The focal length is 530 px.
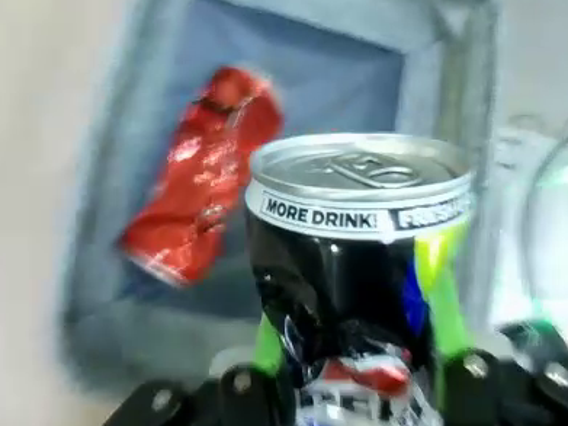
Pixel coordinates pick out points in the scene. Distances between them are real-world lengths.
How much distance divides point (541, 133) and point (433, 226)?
1.543 meters

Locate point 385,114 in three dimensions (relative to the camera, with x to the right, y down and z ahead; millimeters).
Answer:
(73, -69, 365)

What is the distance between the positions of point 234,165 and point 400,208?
0.636 feet

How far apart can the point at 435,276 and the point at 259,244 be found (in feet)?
0.131

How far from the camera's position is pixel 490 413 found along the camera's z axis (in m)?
0.089

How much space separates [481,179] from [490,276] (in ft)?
0.930

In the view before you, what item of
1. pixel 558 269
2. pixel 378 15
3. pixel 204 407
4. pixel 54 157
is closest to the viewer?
pixel 204 407

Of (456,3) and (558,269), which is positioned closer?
(456,3)

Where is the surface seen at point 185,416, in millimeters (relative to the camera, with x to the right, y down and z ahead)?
(-19, 41, 100)

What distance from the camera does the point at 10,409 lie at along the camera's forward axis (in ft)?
0.940

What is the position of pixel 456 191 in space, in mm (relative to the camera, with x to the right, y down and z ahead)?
(38, -4, 111)

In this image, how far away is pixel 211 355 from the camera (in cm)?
31.3

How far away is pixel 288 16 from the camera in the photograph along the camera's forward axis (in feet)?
1.146

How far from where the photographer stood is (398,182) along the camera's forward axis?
10.9 cm

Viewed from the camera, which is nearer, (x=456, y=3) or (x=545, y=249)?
(x=456, y=3)

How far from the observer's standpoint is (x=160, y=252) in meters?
0.269

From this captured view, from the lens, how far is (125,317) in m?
0.302

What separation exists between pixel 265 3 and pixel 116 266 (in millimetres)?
201

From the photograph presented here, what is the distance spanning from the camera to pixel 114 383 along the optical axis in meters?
0.237

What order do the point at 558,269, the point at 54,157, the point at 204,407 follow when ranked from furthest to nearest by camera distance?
the point at 558,269 > the point at 54,157 > the point at 204,407

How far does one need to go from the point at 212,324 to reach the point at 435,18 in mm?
263

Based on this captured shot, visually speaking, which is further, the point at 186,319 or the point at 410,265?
the point at 186,319

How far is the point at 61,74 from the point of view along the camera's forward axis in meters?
0.313
